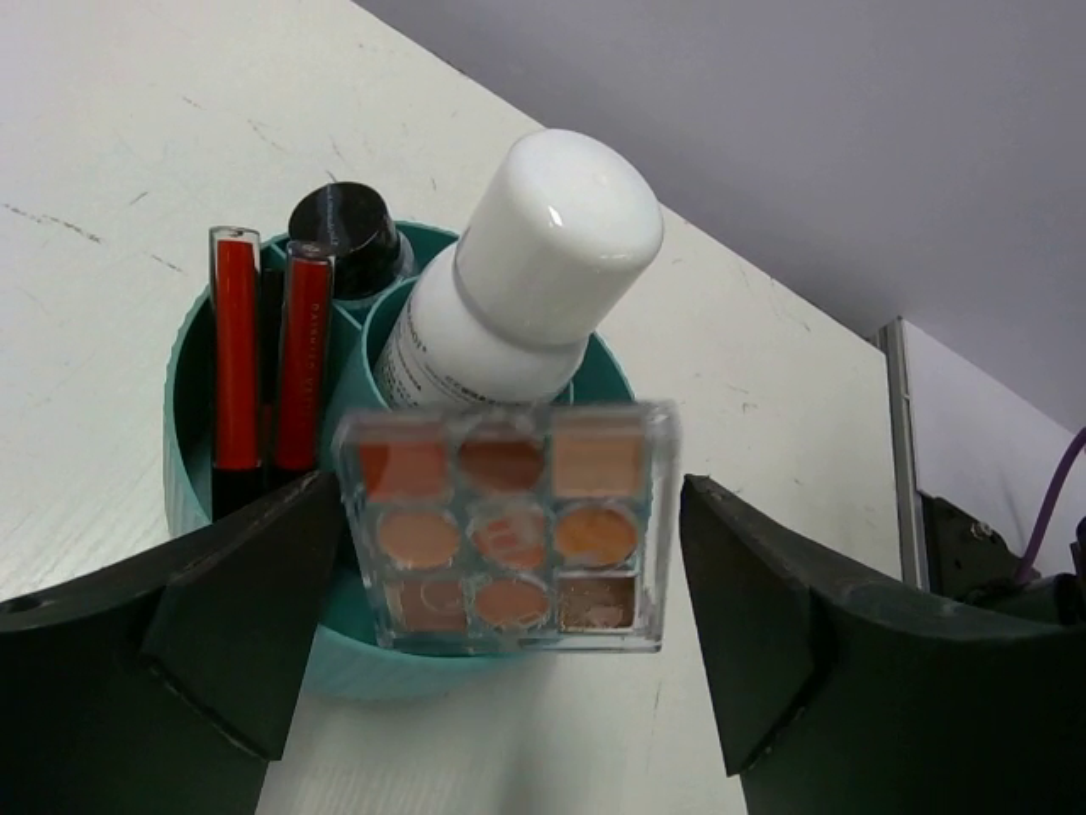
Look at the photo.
Give your best guess for how wide the palette is. Answer: 0.068 meters.
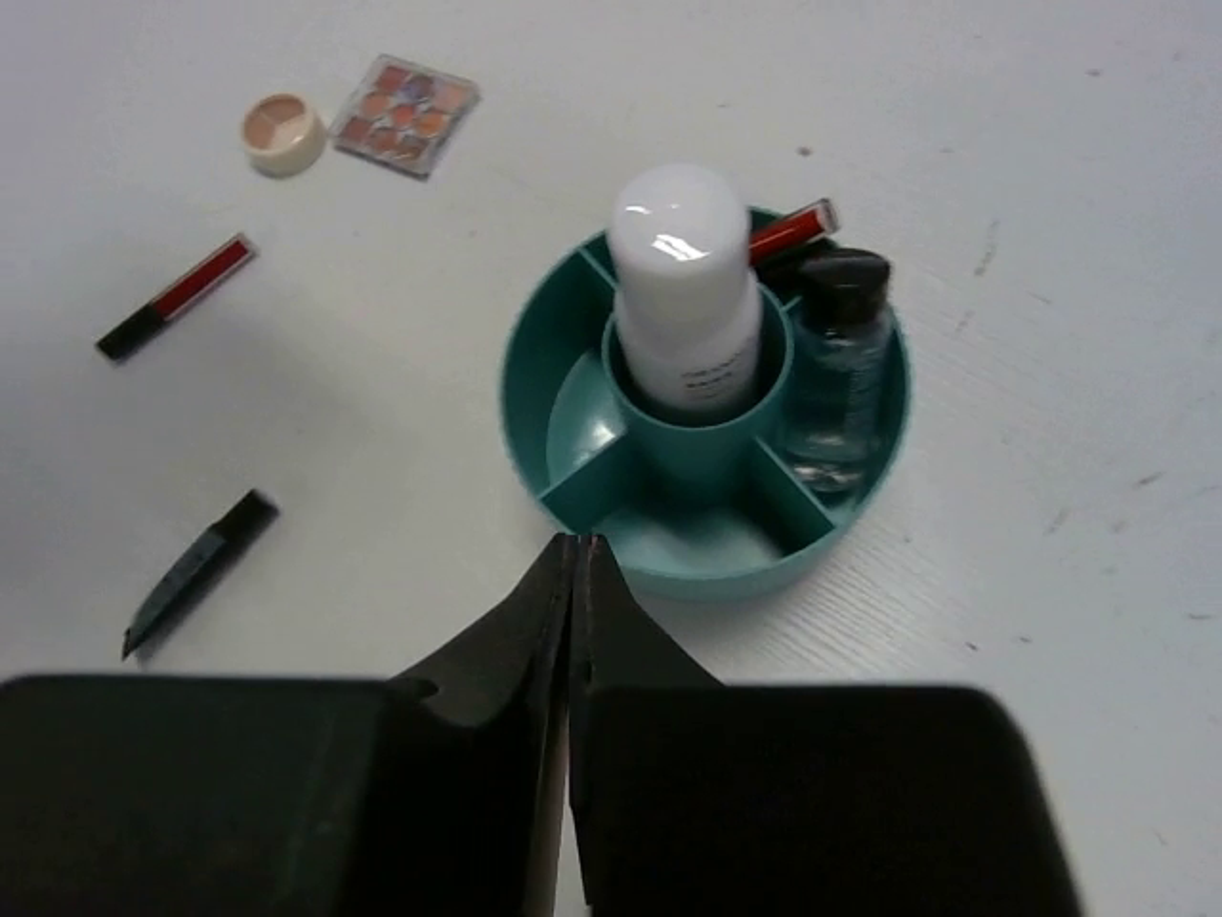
Give your best guess for how wide the round beige compact is. Answer: 0.047 meters.
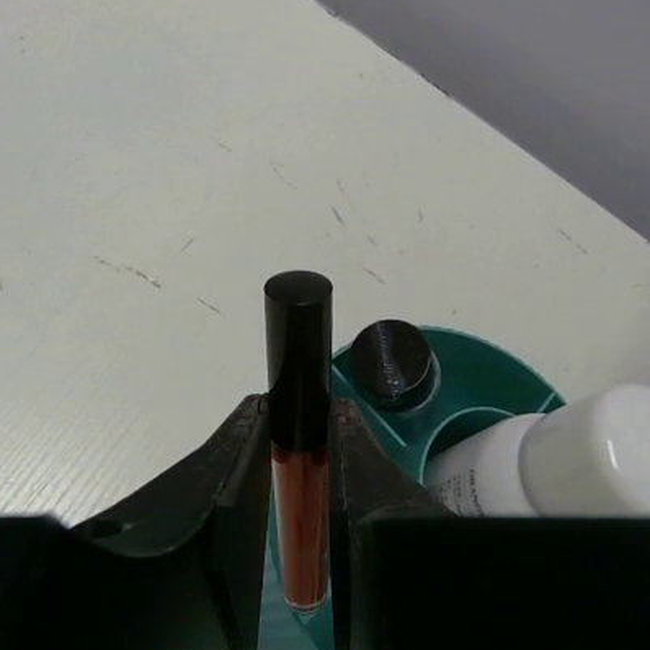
Give your best guess for how wide the black cap at pixel (298, 298) is. Answer: 0.013 meters.
